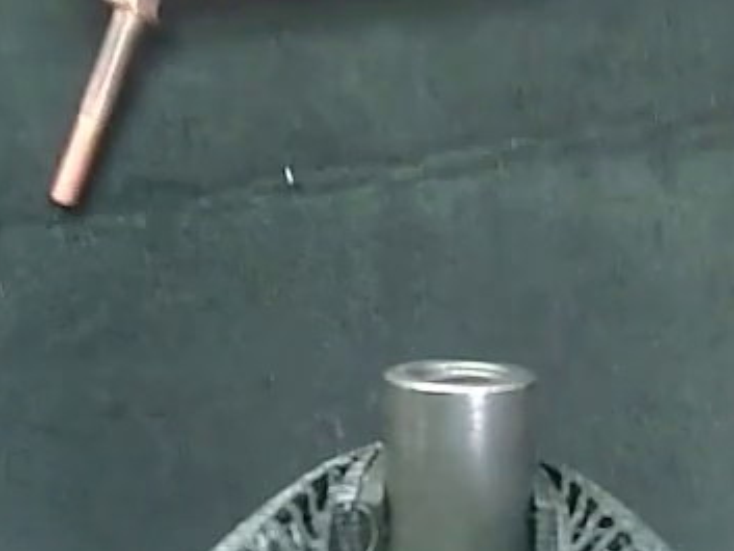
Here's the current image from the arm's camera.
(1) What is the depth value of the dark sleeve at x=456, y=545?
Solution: 0.121 metres
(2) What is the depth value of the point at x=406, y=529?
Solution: 0.123 metres
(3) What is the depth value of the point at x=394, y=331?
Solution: 0.309 metres
